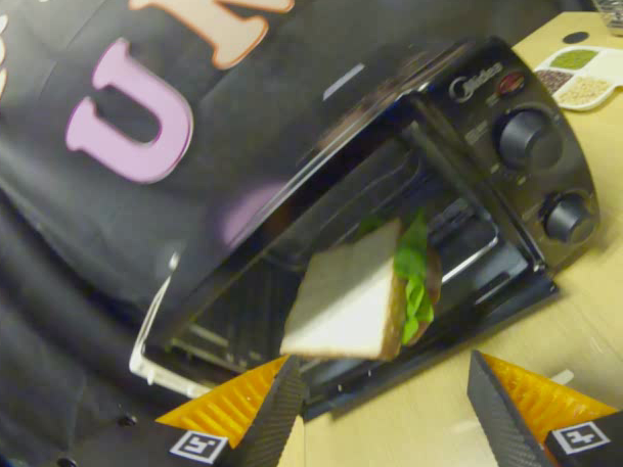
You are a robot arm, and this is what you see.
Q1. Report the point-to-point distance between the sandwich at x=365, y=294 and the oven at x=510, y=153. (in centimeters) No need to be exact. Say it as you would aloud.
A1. Twelve centimetres

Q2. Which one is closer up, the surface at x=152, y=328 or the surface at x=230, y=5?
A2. The surface at x=152, y=328

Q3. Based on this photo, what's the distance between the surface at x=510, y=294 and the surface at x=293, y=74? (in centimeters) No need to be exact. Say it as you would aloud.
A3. Fifty-eight centimetres

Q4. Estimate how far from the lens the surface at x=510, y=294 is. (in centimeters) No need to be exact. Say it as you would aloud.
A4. Twenty centimetres

